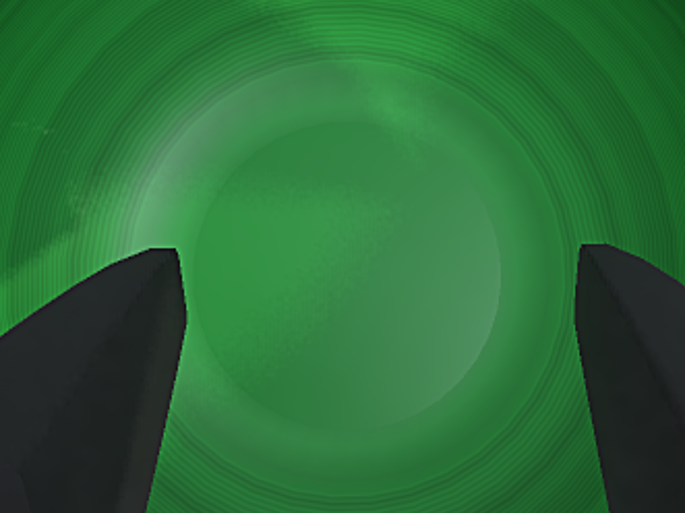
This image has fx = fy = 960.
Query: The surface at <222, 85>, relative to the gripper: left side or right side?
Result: Left
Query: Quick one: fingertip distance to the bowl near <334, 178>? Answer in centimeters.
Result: 3.1 cm
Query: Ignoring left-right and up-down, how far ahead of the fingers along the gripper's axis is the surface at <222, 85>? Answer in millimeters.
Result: 37 mm
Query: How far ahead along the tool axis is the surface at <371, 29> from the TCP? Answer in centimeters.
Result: 4.1 cm
